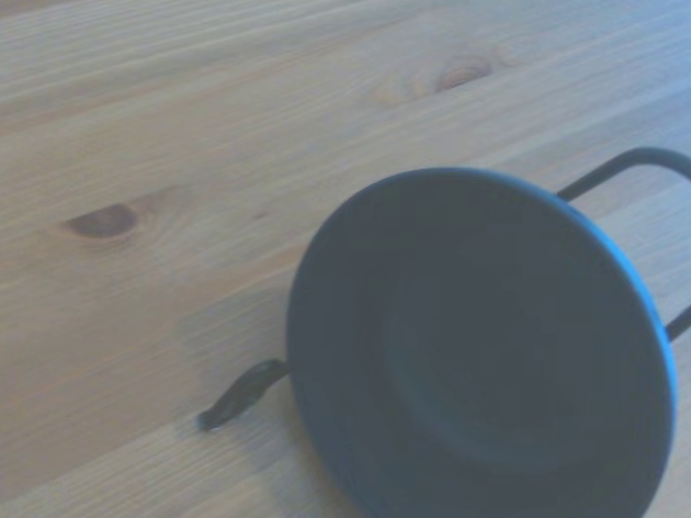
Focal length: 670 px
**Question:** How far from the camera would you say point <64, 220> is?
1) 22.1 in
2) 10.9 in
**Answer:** 2

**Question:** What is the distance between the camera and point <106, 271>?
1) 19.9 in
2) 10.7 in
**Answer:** 2

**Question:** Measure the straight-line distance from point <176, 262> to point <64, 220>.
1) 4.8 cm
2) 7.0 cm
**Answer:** 1

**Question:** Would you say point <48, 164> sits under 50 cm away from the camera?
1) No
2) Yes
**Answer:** 2

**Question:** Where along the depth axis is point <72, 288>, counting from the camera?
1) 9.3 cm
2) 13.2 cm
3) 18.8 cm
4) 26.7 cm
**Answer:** 4

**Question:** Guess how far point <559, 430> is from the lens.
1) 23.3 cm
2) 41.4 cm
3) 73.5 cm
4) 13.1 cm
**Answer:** 1

